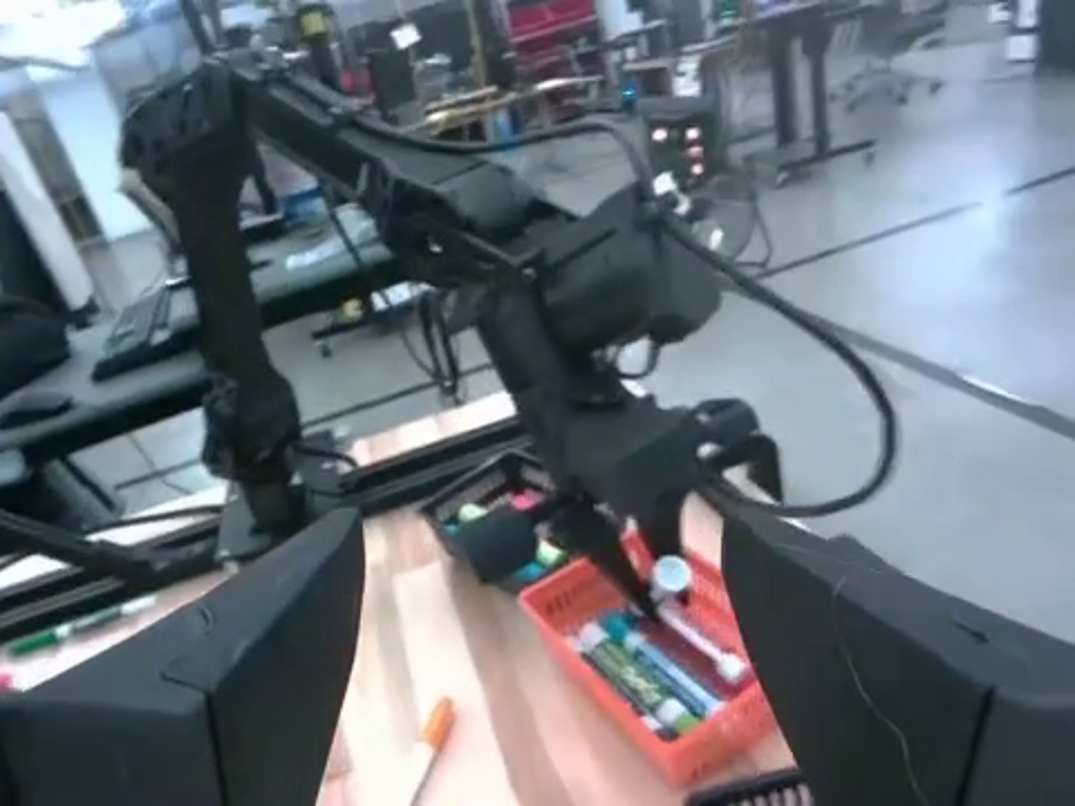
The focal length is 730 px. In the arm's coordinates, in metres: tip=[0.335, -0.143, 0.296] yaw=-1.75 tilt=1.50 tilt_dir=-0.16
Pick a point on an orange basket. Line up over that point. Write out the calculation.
Orange basket: pixel (572, 596)
Where the gripper would land: below the image
Gap right in the image ≈ 0.005 m
Gap up in the image ≈ 0.302 m
Image right, in the arm's axes = (cos(yaw), sin(yaw)) = (cos(-1.75), sin(-1.75)) = (-0.178, -0.984)
Image up, in the arm's axes = (-sin(yaw), cos(yaw)) = (0.984, -0.178)
Move = gap right × image right + gap up × image up = 0.005 × (-0.178, -0.984) + 0.302 × (0.984, -0.178) = (0.296, -0.059) m
New position = tip + move = (0.335, -0.143) + (0.296, -0.059) = (0.631, -0.202) m
Length of the move = √(0.296² + (-0.059)²) = 0.302 m
Lined up before the move (within 0.02 m)? 0.302 ≥ 0.02, so no
